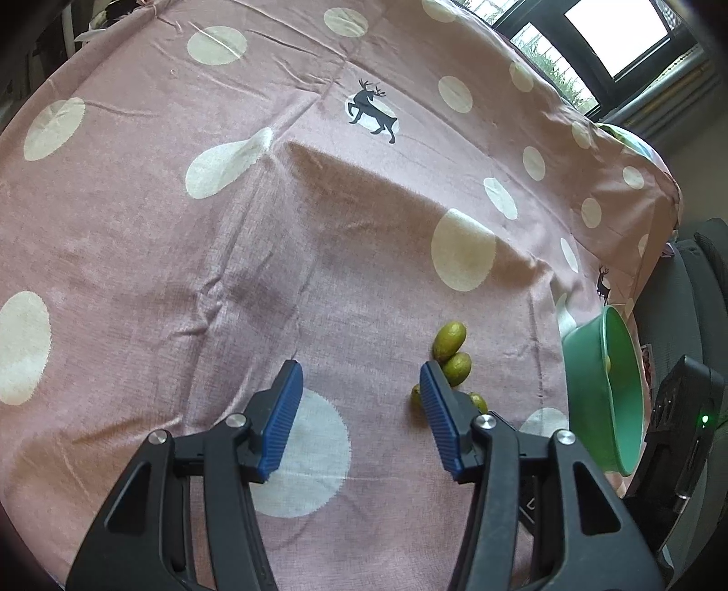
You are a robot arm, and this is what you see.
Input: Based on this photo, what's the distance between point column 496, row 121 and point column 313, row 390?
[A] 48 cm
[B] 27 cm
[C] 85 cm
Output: [A] 48 cm
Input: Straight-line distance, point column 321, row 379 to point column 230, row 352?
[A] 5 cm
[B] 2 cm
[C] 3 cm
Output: [A] 5 cm
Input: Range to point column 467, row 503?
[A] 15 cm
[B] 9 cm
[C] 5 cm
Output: [A] 15 cm
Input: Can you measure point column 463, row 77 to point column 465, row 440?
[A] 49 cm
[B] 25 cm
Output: [A] 49 cm
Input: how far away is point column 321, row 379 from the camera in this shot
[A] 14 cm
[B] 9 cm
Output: [A] 14 cm
